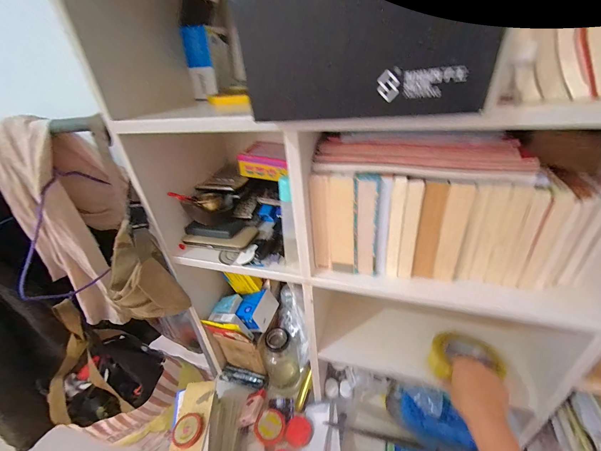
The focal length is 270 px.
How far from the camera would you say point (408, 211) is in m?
0.389

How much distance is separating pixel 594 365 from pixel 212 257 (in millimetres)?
630

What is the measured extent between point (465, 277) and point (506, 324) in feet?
0.677

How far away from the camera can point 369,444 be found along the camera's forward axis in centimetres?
63.4

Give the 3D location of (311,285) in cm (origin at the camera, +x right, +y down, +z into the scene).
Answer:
(1.9, 10.8, 48.4)

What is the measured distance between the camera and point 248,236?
56.0cm

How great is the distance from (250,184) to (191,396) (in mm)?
512

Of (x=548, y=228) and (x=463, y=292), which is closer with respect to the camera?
(x=548, y=228)

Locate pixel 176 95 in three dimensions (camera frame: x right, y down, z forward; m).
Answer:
(-0.316, -0.332, 0.689)

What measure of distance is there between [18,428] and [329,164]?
111.5 cm

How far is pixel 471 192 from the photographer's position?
1.174 feet

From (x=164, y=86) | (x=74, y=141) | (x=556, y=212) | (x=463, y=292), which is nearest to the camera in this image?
(x=556, y=212)

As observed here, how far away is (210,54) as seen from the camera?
0.521m

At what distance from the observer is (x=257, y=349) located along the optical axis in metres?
0.683

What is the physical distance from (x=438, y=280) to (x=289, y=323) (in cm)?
39.6

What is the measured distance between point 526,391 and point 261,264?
522 millimetres

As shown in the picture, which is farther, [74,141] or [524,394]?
[74,141]

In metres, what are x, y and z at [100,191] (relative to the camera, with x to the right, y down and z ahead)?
(-0.517, -0.088, 0.699)

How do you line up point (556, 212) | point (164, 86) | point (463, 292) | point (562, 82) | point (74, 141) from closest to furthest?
1. point (562, 82)
2. point (556, 212)
3. point (463, 292)
4. point (74, 141)
5. point (164, 86)

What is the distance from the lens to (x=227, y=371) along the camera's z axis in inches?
30.48

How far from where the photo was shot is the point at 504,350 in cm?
53.2

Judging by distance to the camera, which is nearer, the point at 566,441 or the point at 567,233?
the point at 567,233

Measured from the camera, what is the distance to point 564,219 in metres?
0.344
